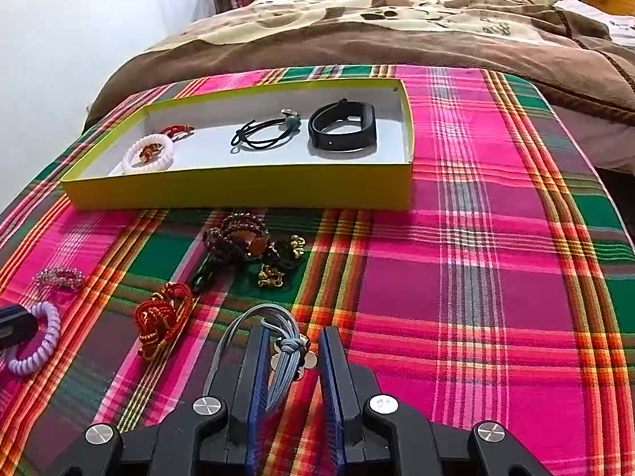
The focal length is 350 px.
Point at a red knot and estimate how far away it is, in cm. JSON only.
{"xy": [164, 316], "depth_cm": 16.6}
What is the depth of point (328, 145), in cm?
25.8
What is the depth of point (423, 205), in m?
0.21
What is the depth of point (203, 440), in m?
0.07
